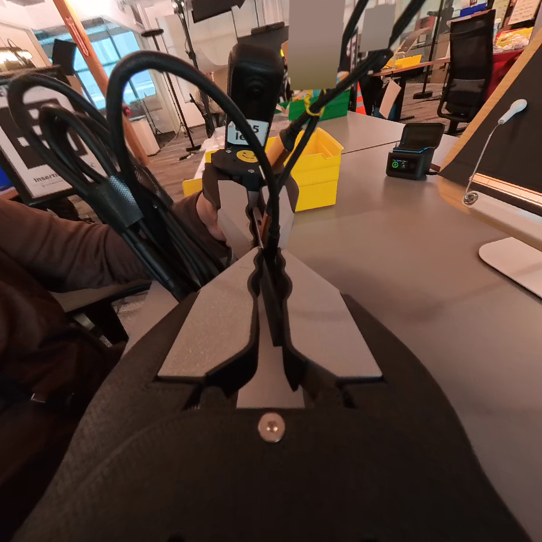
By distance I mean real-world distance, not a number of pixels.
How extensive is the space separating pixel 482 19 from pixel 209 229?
262.0 centimetres

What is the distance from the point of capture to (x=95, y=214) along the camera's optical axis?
277.9cm

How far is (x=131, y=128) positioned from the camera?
13.906 feet

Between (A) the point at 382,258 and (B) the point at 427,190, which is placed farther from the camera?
(B) the point at 427,190

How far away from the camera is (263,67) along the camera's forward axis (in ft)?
0.59

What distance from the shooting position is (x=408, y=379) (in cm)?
6.3

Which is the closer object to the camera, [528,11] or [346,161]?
[346,161]

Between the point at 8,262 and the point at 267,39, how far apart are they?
18.849 feet

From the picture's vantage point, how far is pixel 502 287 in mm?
245

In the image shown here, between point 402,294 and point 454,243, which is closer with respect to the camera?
point 402,294

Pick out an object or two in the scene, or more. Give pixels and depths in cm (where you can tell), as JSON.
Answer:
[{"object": "yellow bin", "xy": [316, 176], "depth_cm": 40.1}, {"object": "lit screen", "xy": [410, 164], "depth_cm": 45.8}, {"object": "flat black cable plug", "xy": [271, 310]}]

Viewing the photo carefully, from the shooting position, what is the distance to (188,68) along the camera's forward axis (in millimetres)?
79

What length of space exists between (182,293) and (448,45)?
665.5 centimetres

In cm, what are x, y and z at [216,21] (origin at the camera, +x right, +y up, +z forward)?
(-118.8, 538.8, 491.8)

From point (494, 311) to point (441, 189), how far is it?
14.4 centimetres

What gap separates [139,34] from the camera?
15.465 feet

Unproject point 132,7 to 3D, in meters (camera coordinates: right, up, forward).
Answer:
(-2.761, 5.270, 4.543)

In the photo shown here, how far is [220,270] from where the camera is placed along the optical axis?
0.469 ft
